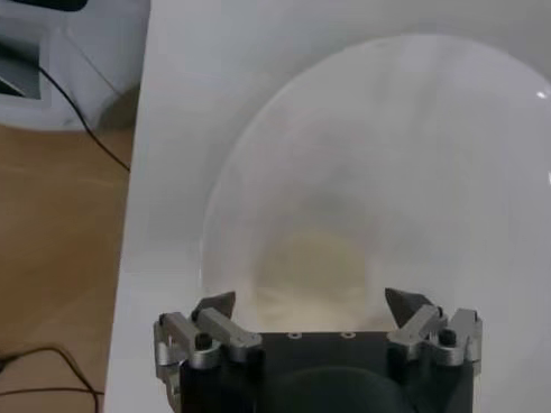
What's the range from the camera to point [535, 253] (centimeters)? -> Maybe 26.6 centimeters.
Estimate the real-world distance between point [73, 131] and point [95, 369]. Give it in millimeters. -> Approximately 662 millimeters.
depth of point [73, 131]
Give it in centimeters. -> Approximately 101.8 centimeters.
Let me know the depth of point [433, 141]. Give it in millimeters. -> Point [433, 141] sits about 255 millimeters away.
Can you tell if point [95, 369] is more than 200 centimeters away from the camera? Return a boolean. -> False
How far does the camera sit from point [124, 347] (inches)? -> Maybe 10.2 inches.
